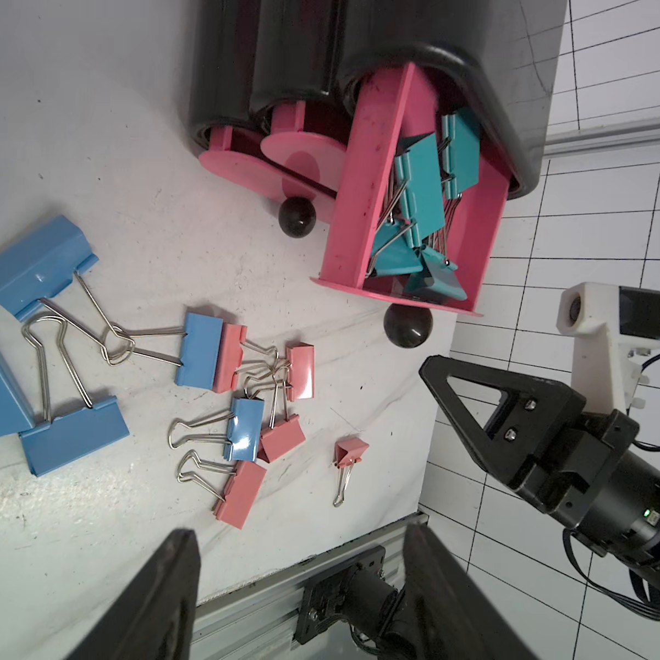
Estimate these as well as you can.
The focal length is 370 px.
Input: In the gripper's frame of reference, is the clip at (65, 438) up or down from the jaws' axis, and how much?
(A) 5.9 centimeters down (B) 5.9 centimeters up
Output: (A)
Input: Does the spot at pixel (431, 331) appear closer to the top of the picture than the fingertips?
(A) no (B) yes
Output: (B)
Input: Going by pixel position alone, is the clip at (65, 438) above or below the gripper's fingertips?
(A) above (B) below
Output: (A)
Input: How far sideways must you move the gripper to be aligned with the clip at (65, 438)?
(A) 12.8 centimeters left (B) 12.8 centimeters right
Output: (A)
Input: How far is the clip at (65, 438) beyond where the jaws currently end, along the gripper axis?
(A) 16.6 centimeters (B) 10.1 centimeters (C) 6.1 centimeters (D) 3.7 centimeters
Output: (B)
